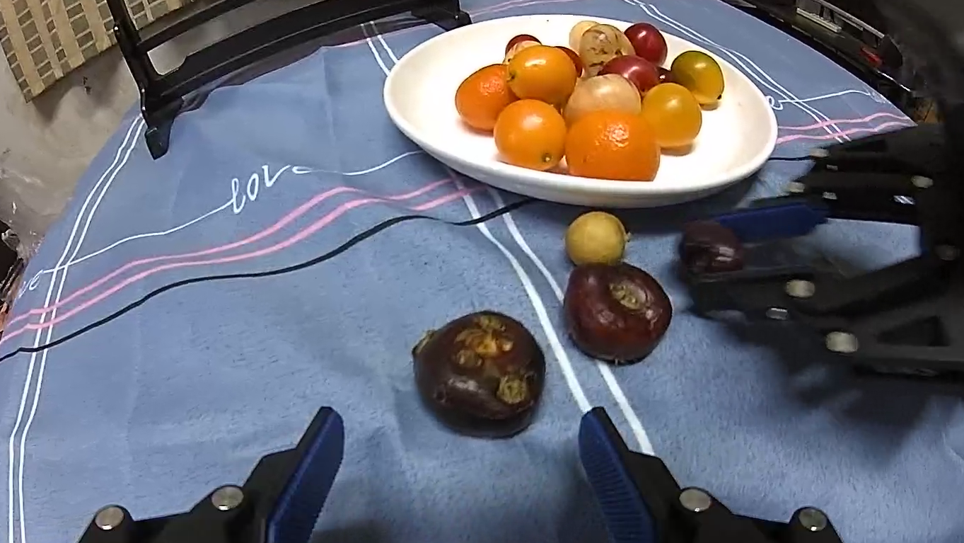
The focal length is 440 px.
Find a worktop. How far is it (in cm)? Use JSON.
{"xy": [213, 347], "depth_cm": 17.7}
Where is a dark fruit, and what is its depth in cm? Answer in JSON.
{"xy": [479, 373], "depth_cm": 13.5}
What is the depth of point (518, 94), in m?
0.209
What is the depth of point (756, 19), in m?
0.404
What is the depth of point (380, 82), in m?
0.329
